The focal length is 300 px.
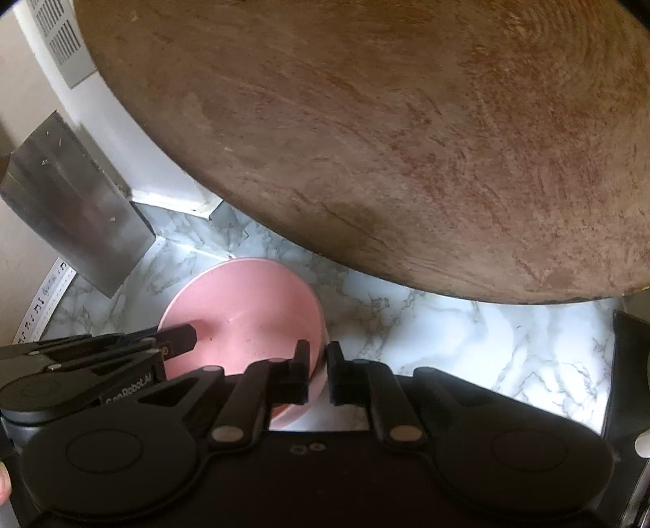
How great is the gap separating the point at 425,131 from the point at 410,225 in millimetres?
63

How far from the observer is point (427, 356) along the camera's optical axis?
196mm

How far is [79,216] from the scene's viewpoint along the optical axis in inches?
9.01

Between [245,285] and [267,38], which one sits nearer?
[267,38]

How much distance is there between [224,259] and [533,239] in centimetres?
25.2

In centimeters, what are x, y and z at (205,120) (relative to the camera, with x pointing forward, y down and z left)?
(13.4, -8.1, 5.8)

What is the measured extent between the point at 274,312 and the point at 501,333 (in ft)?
0.542

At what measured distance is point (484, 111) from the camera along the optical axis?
0.086 meters

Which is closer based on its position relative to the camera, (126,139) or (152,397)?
(152,397)

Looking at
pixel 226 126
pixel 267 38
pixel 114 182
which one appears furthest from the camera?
pixel 114 182

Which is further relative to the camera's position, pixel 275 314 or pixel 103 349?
pixel 275 314

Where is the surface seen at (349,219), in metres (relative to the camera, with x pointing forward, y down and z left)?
(0.175, -0.033, -0.018)

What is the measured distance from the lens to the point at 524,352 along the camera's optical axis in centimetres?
17.9

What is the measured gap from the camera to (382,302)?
225 mm

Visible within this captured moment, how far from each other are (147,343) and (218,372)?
7.9cm

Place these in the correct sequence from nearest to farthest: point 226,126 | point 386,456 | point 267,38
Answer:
point 386,456 < point 267,38 < point 226,126

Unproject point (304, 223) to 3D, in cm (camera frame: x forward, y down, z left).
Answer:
(19.3, -3.4, 0.9)

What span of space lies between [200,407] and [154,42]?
0.490 feet

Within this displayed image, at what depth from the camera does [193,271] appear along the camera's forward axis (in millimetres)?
280

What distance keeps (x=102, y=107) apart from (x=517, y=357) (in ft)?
1.240

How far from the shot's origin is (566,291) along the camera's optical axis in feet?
0.500

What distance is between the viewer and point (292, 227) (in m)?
0.202

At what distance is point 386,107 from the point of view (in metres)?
0.102
